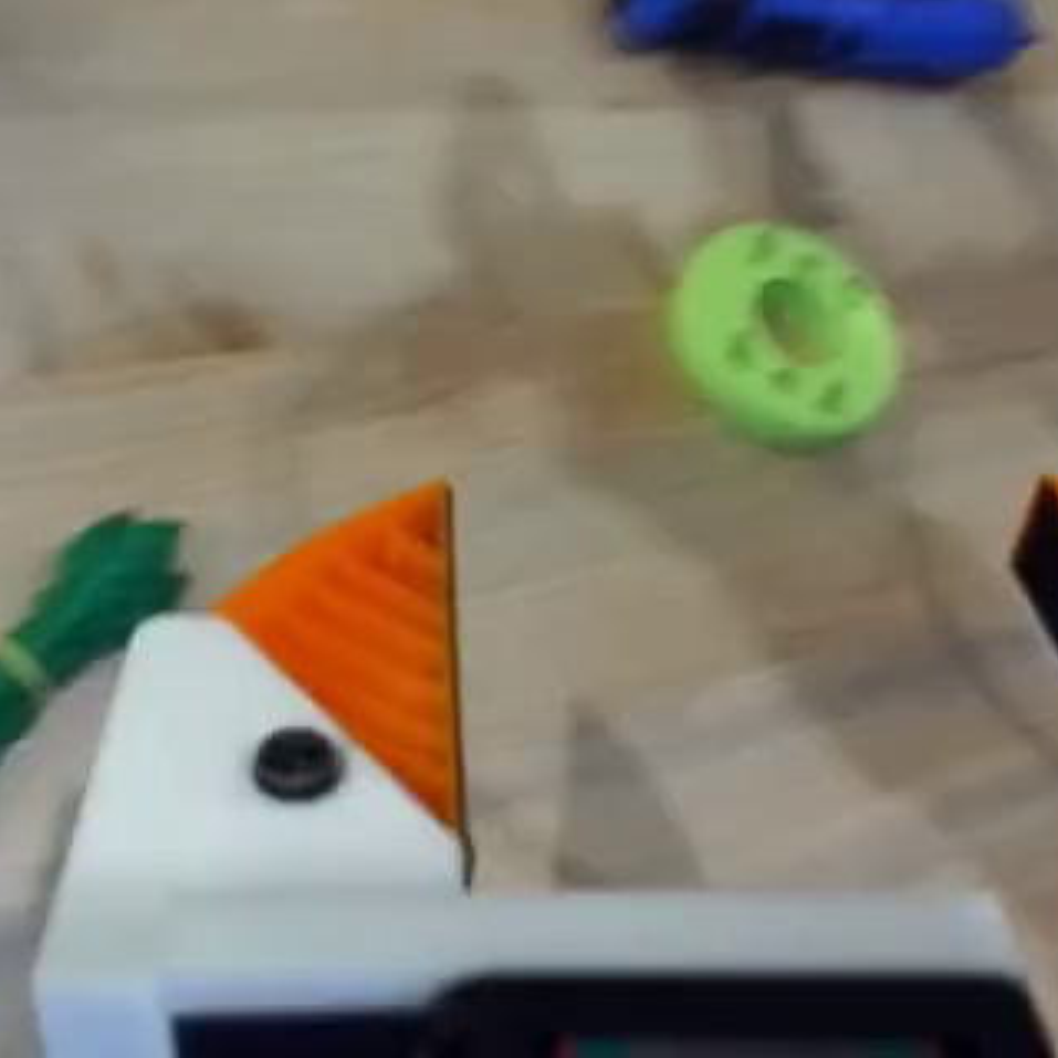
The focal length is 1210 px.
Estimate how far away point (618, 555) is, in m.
0.396
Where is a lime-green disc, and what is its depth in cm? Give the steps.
Position in the image: (784, 330)
Opposite edges: (698, 250), (871, 423)
Apparent span = sqrt((871 - 698)**2 + (423 - 250)**2) = 245 px
Actual span ~ 8.8 cm
Distance from the camera = focal length * actual span / apparent span = 1210 * 8.8 / 245 = 43.5 cm
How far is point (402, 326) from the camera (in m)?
0.402
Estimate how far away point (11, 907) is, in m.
0.297
